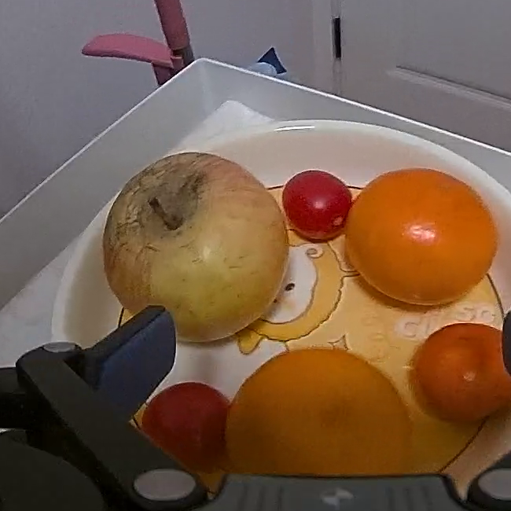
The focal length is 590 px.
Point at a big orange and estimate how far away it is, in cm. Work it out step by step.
Pixel: (420, 233)
Edges: (353, 205), (488, 268)
Apparent span = √((488 − 353)² + (268 − 205)²) = 149 px
Physical span ≈ 5.8 cm
Depth = focal length × physical span / apparent span = 590 × 5.8 / 149 = 23.0 cm
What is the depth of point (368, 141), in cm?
27.8
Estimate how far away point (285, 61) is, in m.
1.321
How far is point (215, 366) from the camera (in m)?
0.222
